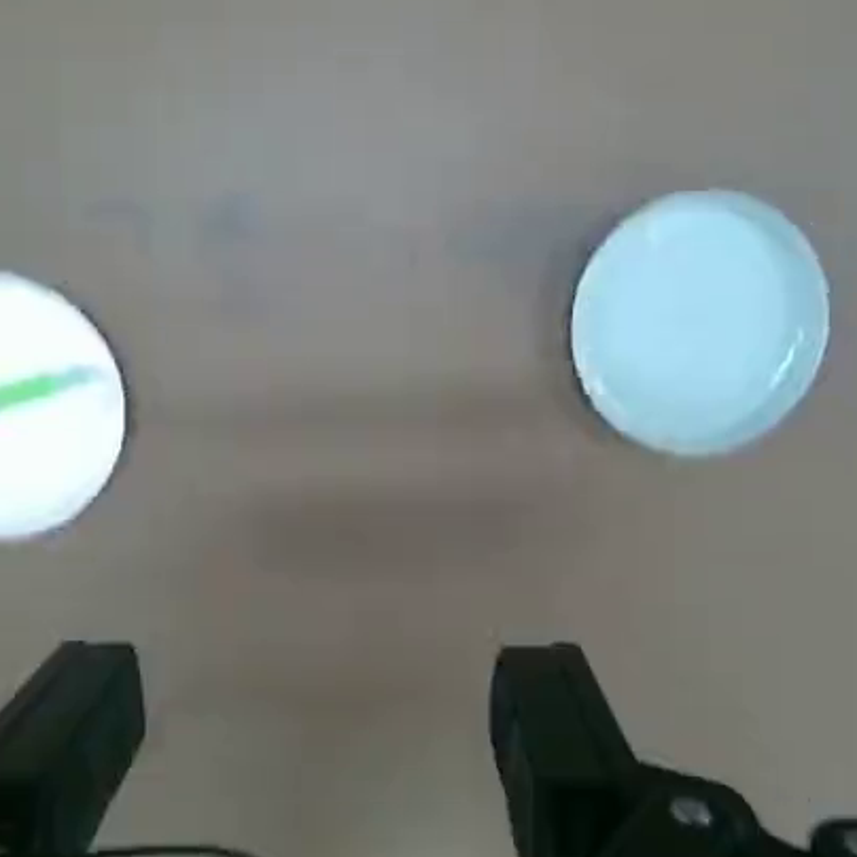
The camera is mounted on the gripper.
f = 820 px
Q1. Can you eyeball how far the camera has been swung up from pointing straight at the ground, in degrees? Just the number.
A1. 12

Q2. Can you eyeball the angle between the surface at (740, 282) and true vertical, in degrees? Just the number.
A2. 88

